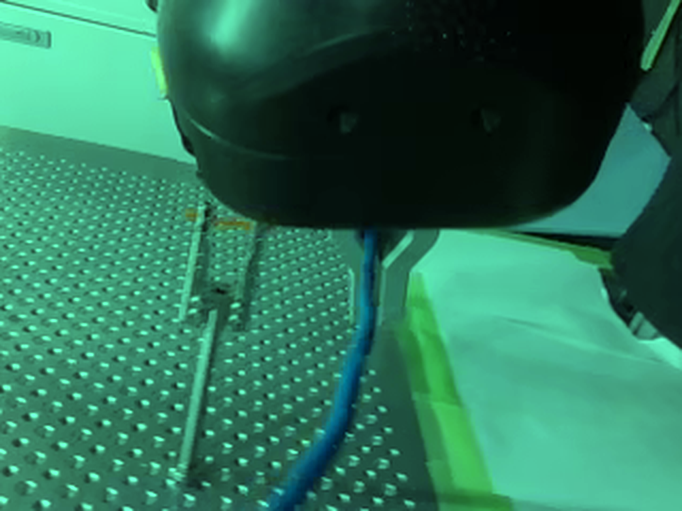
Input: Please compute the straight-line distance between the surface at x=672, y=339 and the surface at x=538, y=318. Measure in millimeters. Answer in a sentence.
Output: The estimated distance from the surface at x=538, y=318 to the surface at x=672, y=339 is 174 mm.
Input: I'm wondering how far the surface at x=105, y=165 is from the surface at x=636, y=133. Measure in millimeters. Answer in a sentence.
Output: A straight line from the surface at x=636, y=133 to the surface at x=105, y=165 would be 845 mm long.
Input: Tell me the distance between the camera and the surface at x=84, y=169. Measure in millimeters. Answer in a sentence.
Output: Measured from the camera, the surface at x=84, y=169 is 662 mm away.
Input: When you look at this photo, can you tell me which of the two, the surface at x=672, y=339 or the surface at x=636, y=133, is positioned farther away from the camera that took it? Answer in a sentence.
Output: In this photo, of the surface at x=672, y=339 and the surface at x=636, y=133, the more distant one is the surface at x=636, y=133.
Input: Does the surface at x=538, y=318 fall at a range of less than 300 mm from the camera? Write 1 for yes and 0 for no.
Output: 0
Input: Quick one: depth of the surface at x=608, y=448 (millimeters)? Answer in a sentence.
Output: In camera coordinates, the surface at x=608, y=448 has a depth of 496 mm.
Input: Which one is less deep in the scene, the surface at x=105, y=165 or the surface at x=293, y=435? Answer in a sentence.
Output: Between the surface at x=293, y=435 and the surface at x=105, y=165, the nearer to the camera turns out to be the surface at x=293, y=435.
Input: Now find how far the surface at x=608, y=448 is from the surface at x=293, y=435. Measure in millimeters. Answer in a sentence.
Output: The 3D distance between the surface at x=293, y=435 and the surface at x=608, y=448 comes to 253 mm.
